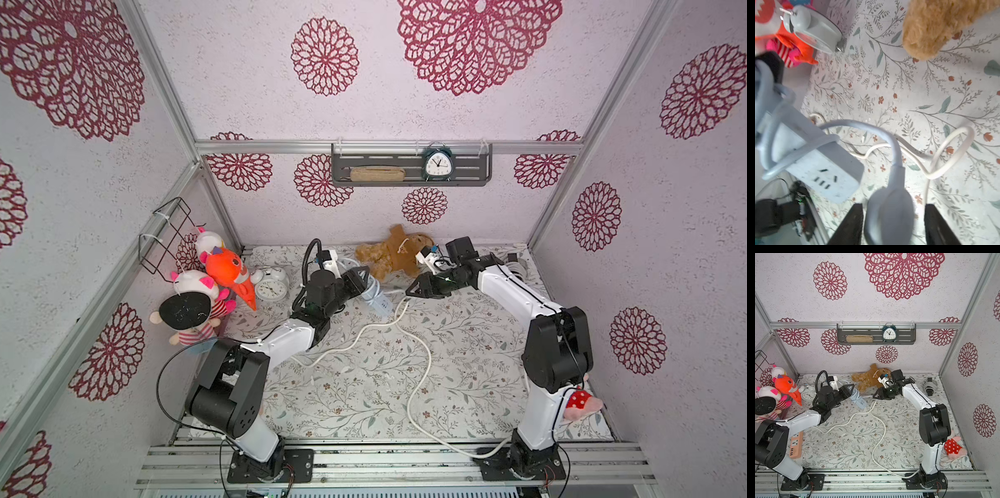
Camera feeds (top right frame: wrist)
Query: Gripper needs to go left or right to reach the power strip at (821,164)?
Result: left
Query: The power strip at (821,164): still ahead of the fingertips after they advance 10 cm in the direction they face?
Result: no
